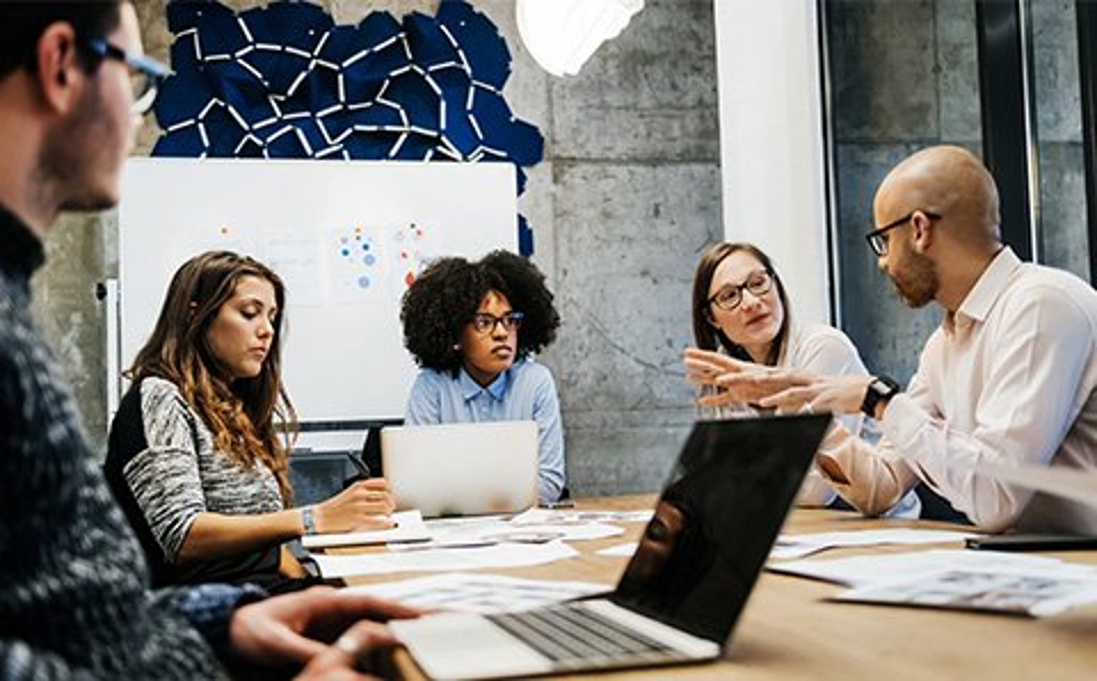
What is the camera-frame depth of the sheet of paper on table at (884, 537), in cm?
191.8
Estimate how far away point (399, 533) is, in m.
2.43
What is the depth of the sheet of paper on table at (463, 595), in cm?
144.4
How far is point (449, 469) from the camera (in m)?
2.94
